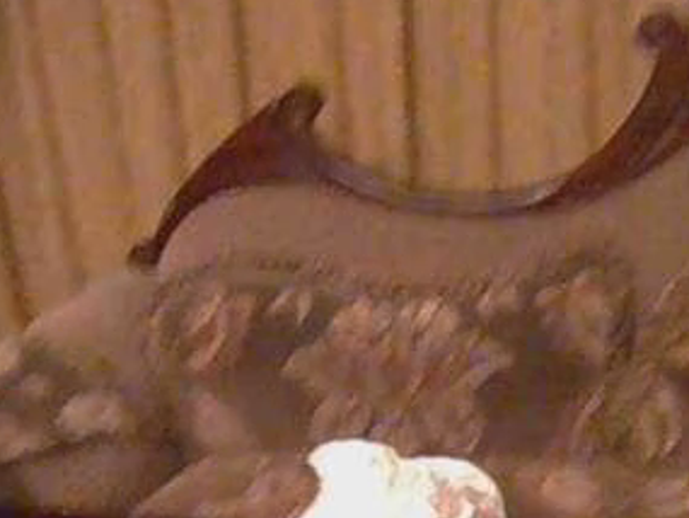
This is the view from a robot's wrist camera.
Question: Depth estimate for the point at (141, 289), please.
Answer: Its depth is about 1.6 metres.

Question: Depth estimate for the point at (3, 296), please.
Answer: Its depth is about 2.4 metres.

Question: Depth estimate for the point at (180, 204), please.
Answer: Its depth is about 1.7 metres.

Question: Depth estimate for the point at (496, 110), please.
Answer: Its depth is about 2.0 metres.

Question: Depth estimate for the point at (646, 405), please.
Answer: Its depth is about 1.2 metres.

